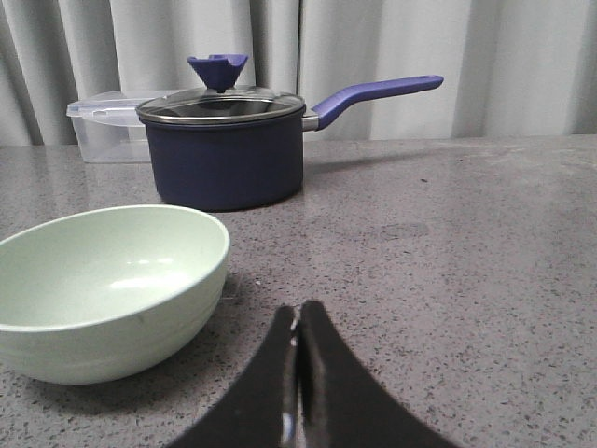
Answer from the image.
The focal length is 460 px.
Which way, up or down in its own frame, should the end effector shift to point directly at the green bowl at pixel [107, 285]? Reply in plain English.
In the end effector's frame, pointing straight at the green bowl at pixel [107, 285] requires the gripper to move down.
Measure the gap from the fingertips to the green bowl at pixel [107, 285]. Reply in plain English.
Measured from the fingertips, the green bowl at pixel [107, 285] is 0.223 meters away.
